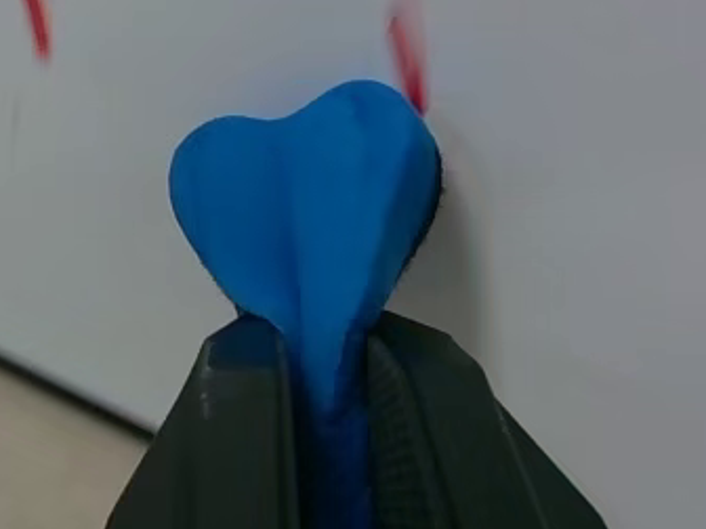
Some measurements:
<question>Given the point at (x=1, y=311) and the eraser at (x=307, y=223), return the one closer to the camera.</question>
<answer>the eraser at (x=307, y=223)</answer>
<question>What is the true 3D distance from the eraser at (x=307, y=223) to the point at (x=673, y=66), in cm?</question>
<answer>~4.4 centimeters</answer>
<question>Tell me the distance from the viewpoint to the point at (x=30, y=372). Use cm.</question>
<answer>~13.9 centimeters</answer>
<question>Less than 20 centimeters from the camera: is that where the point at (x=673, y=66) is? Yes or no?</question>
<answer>yes</answer>
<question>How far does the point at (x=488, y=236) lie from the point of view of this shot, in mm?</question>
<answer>~111 millimeters</answer>
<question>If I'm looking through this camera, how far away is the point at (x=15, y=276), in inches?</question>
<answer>~5.2 inches</answer>
